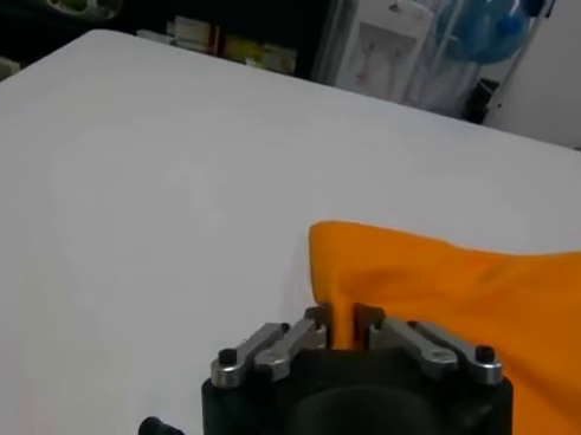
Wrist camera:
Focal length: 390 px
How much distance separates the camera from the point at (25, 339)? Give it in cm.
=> The camera is 18.6 centimetres from the point at (25, 339).
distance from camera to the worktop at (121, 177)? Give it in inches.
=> Roughly 11.8 inches from the viewpoint.
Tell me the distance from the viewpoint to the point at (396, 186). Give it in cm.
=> Around 39.0 centimetres.
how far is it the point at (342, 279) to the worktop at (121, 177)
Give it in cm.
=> I get 17.9 centimetres.
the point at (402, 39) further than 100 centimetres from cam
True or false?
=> True
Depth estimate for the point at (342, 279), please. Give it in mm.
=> About 263 millimetres.
